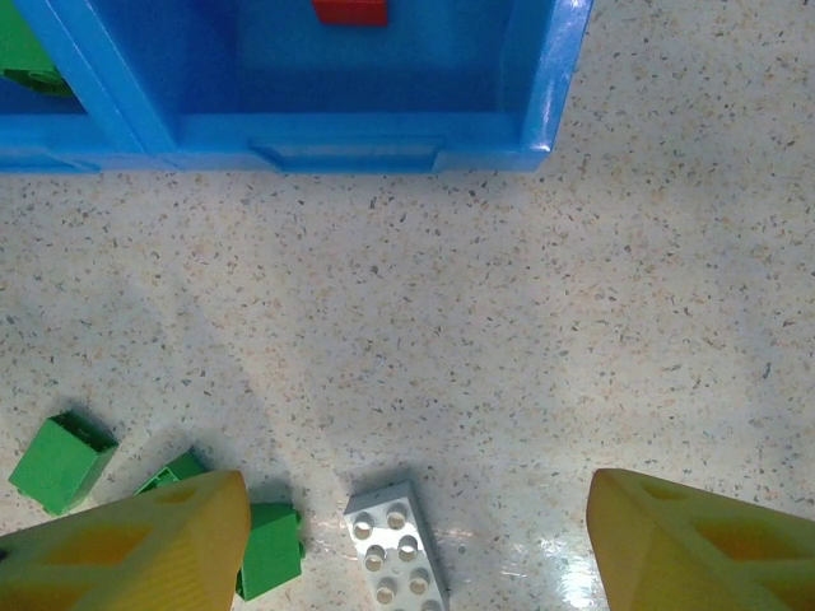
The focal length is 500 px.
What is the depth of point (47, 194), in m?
0.249
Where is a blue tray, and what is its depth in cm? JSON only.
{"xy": [187, 83], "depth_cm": 19.2}
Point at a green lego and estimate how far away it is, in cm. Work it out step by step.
Location: (69, 452)
Edge pixels: (31, 443), (93, 483)
Span in pixels = sqrt((93 - 31)**2 + (483 - 443)**2) = 74 px
Real span ~ 3.4 cm
Distance from the camera = focal length * real span / span in pixels = 500 * 3.4 / 74 = 23.0 cm
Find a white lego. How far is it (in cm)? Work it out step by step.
Location: (383, 518)
Edge pixels: (363, 566), (427, 545)
Span in pixels = sqrt((427 - 363)**2 + (566 - 545)**2) = 67 px
Real span ~ 3.1 cm
Distance from the camera = focal length * real span / span in pixels = 500 * 3.1 / 67 = 23.1 cm
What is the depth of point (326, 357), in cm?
24.4
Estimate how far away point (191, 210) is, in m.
0.245
